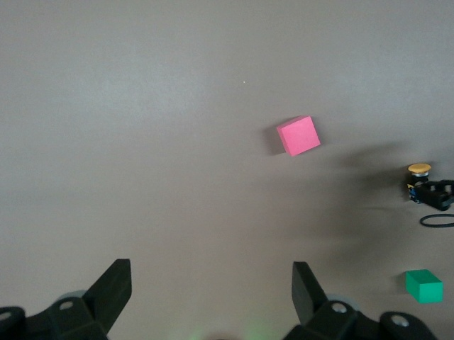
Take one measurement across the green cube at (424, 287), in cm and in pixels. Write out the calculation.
Actual size: about 7.3 cm
Opposite edges: (424, 269), (424, 302)
Size in pixels = 302 - 269 = 33 px
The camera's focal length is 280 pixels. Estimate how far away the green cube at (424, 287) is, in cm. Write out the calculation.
Depth = focal length * actual size / size in pixels = 280 * 7.3 / 33 = 61.9 cm
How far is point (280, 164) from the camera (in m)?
0.595
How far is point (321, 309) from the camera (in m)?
0.106
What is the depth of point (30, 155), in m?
0.607
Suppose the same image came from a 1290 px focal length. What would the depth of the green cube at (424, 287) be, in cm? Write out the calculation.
Depth = focal length * actual size / size in pixels = 1290 * 7.3 / 33 = 285.4 cm
